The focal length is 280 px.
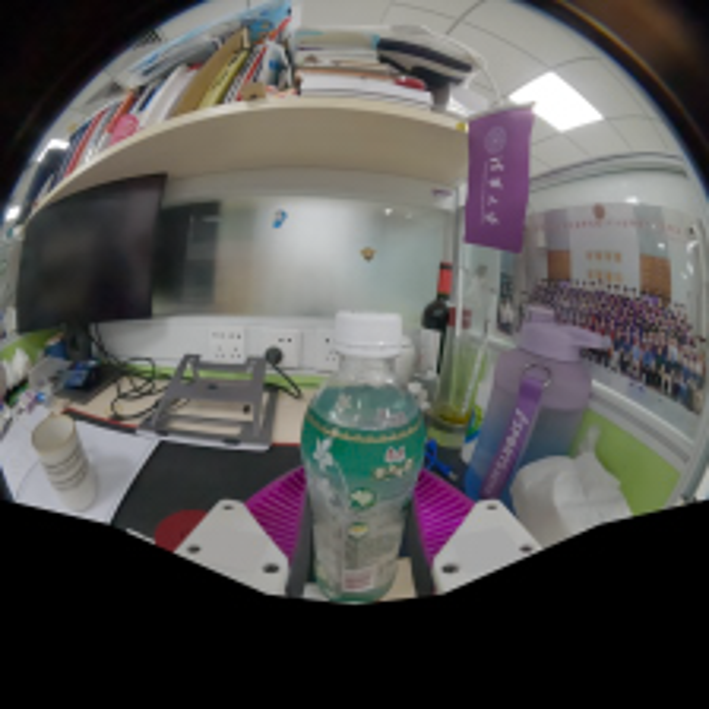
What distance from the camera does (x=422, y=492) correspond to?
0.379 feet

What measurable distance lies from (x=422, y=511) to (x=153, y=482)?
31.5 cm

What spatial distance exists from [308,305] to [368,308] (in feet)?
0.414

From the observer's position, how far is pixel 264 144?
0.341 meters

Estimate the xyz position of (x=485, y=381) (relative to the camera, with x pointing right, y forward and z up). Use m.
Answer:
(0.168, 0.329, -0.036)

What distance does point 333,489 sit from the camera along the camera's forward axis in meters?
0.100

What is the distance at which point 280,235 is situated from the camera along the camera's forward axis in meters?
0.517

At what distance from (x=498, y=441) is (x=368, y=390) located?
0.200m

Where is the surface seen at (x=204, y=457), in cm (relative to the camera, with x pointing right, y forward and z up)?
(-20.1, 30.9, -13.8)

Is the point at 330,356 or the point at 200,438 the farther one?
the point at 330,356

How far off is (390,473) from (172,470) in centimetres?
31.5

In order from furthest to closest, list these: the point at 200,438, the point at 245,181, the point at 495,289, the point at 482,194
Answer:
1. the point at 245,181
2. the point at 495,289
3. the point at 200,438
4. the point at 482,194

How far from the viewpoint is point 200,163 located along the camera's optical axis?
14.60 inches

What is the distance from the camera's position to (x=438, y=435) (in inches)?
15.95

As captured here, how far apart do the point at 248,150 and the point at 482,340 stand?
502 millimetres

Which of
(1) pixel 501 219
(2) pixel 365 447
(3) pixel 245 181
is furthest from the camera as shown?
(3) pixel 245 181

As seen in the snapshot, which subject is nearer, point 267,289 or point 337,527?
point 337,527

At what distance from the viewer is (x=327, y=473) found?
0.099m

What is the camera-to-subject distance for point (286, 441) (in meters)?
0.382

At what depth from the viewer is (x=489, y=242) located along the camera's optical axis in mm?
281

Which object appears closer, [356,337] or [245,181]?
[356,337]

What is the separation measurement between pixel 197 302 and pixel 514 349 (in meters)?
0.585

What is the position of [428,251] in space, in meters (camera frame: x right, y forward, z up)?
(0.160, 0.563, 0.222)
